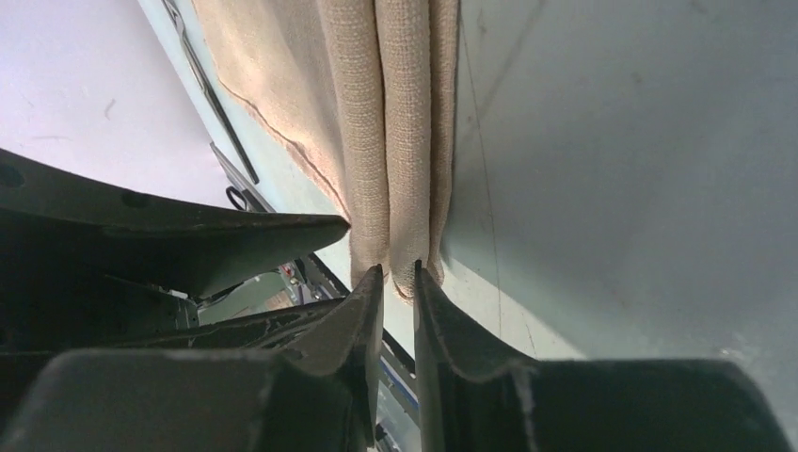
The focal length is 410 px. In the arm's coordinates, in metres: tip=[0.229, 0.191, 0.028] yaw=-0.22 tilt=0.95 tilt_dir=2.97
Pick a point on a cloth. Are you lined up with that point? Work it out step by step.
Cloth: pixel (336, 68)
Going straight down, the gripper lands at: (398, 272)
Gap right in the picture ≈ -0.027 m
Gap up in the picture ≈ 0.070 m
Picture right, in the arm's axes = (cos(yaw), sin(yaw)) = (cos(-0.22), sin(-0.22)) = (0.976, -0.218)
Picture up, in the arm's axes = (-sin(yaw), cos(yaw)) = (0.218, 0.976)
Move = gap right * picture right + gap up * picture up = -0.027 * (0.976, -0.218) + 0.070 * (0.218, 0.976) = (-0.011, 0.074) m
New position = tip + move = (0.229, 0.191) + (-0.011, 0.074) = (0.218, 0.265) m
Distance to move = sqrt((-0.011)^2 + 0.074^2) = 0.075 m
Lined up (within 0.02 m)? 0.075 >= 0.02, so no
